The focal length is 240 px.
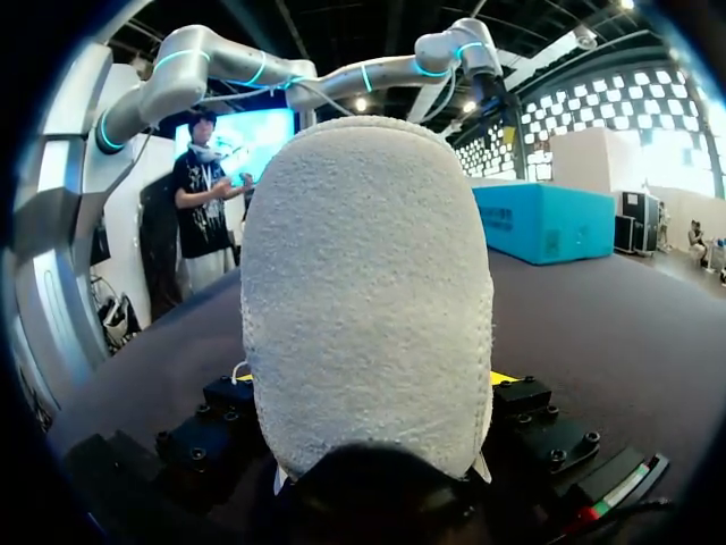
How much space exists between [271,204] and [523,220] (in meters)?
0.438

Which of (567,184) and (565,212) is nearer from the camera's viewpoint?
(565,212)

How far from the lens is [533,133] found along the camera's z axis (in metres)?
4.114

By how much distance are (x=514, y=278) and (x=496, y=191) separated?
232 mm

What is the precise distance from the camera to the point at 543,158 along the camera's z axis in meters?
4.077

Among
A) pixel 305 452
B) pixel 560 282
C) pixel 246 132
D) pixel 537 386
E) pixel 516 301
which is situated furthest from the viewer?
pixel 246 132

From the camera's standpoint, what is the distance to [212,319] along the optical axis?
256 mm

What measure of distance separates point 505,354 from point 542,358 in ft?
0.102

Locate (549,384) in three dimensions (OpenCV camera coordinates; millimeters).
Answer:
(111, 69, 115)

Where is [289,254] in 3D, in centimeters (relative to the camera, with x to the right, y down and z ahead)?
(-1.9, -0.5, 4.8)

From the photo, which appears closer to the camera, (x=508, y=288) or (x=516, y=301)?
(x=516, y=301)

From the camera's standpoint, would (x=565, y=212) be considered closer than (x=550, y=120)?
Yes

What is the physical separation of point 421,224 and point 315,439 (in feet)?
0.172

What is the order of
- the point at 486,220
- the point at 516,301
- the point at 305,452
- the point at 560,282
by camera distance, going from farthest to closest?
the point at 486,220
the point at 560,282
the point at 516,301
the point at 305,452

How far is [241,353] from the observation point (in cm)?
18.4

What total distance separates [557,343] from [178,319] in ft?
1.493

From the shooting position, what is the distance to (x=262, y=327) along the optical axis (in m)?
0.049

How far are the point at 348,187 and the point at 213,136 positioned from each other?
2070 millimetres

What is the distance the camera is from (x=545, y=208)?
0.316m

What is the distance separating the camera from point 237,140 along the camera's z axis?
1.383 m

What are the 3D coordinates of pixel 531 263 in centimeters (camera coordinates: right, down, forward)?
(27.1, -2.7, 36.1)

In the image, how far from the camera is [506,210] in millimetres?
414

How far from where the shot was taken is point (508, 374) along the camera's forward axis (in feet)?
0.443
